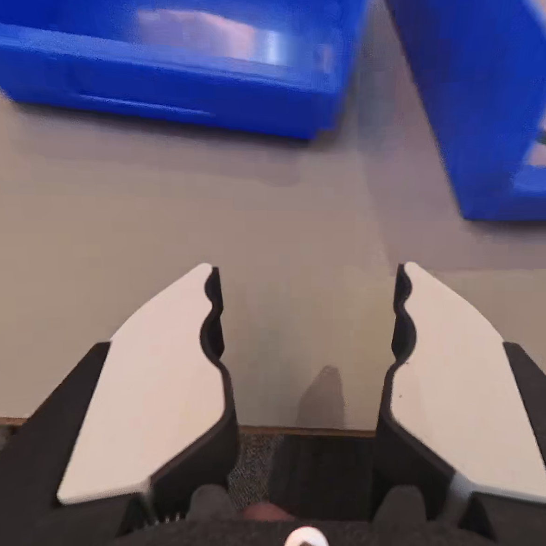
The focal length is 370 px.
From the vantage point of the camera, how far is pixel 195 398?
2.99 inches

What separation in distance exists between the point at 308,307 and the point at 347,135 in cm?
12.9

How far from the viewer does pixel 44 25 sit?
0.282 m

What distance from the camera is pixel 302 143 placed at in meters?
0.244

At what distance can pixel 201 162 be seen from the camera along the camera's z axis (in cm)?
23.3

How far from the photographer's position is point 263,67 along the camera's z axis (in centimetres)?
19.6

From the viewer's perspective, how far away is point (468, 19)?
192mm

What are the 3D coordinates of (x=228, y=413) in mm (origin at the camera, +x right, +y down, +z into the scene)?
(-8, 27, 72)

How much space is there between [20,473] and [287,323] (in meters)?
0.130

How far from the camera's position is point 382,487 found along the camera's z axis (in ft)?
0.544

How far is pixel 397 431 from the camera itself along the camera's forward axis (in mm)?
66

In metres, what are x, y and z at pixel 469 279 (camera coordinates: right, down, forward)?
(0.112, 0.004, 0.199)

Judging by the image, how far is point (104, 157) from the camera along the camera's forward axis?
232mm

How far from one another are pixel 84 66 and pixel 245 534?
22.0 cm

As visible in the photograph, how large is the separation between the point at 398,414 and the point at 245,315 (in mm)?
123

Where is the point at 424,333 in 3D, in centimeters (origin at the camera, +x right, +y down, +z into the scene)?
(3.8, 1.5, 8.8)

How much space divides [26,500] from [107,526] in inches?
0.59
